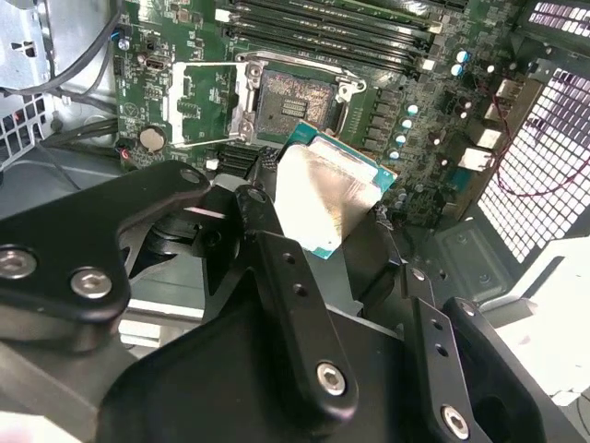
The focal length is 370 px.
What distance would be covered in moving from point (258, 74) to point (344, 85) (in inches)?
2.60

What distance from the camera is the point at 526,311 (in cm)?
22.6

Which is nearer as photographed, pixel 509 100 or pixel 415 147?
pixel 509 100

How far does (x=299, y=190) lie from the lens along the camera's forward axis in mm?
141

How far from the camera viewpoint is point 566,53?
226mm

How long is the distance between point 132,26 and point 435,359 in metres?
0.292

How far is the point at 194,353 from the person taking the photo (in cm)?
6.4

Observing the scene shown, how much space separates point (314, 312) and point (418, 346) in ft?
0.090

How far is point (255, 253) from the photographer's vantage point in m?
0.088

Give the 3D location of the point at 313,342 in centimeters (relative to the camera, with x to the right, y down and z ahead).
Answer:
(0.4, 2.3, 6.8)

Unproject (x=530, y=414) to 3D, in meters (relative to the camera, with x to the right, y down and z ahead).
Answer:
(0.055, 0.046, 0.084)

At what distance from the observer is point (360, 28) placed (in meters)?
0.260

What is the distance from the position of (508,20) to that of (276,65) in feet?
0.555

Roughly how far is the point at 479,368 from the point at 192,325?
17.1cm

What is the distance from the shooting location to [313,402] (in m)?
0.058

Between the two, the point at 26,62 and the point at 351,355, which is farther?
the point at 26,62

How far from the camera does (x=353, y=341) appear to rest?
0.269 ft

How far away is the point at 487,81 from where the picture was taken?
27.8cm

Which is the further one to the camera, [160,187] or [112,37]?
[112,37]

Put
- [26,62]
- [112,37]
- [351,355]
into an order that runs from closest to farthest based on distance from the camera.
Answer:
[351,355] → [26,62] → [112,37]

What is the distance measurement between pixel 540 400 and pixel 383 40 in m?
0.249

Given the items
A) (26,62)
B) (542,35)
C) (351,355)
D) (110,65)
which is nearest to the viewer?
(351,355)

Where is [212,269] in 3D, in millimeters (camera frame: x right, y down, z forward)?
(-24, 15, 111)
